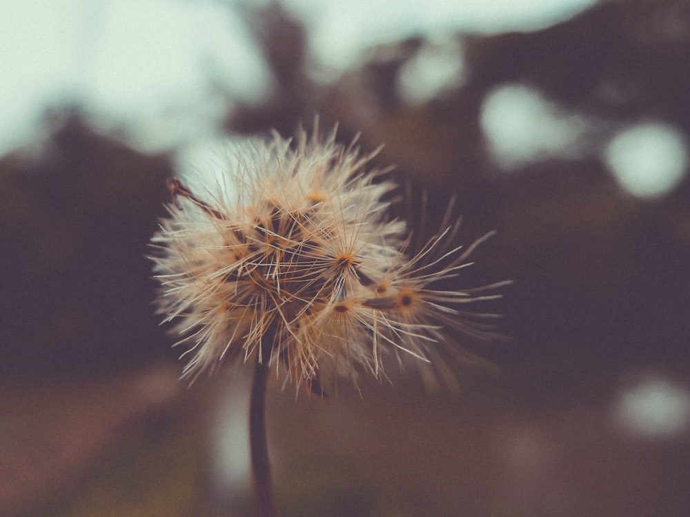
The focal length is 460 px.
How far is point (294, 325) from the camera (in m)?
0.042
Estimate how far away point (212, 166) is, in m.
0.049
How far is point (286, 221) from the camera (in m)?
0.044
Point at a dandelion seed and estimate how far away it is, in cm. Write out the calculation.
Location: (303, 268)
Endpoints: (154, 235), (491, 315)
Apparent size = sqrt((491 - 154)**2 + (315 - 235)**2) = 346 px
Actual size ~ 3.4 cm
Depth = focal length * actual size / apparent size = 460 * 3.4 / 346 = 4.5 cm
